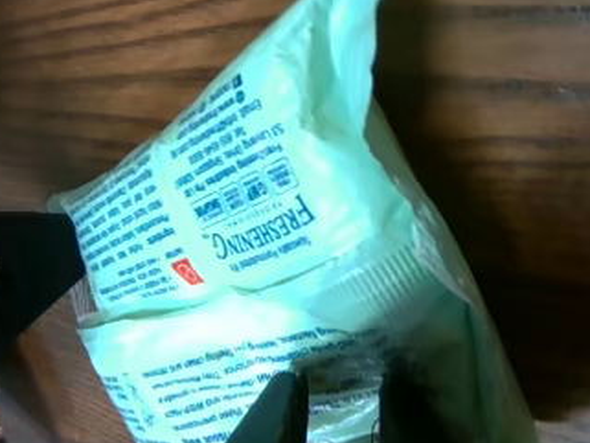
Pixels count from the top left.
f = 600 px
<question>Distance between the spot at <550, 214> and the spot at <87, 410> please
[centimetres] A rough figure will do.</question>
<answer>18 centimeters.</answer>
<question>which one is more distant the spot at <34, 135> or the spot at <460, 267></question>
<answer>The spot at <34, 135>.</answer>
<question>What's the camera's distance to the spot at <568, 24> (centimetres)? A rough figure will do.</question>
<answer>7 centimeters.</answer>
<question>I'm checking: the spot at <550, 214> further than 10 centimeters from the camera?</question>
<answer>No.</answer>
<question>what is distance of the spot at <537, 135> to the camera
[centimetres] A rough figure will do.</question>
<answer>8 centimeters.</answer>
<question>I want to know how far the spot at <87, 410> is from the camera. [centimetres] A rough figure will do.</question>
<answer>22 centimeters.</answer>
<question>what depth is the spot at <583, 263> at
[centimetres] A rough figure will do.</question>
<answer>8 centimeters.</answer>
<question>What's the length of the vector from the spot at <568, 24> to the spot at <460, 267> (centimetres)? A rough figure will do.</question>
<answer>3 centimeters.</answer>
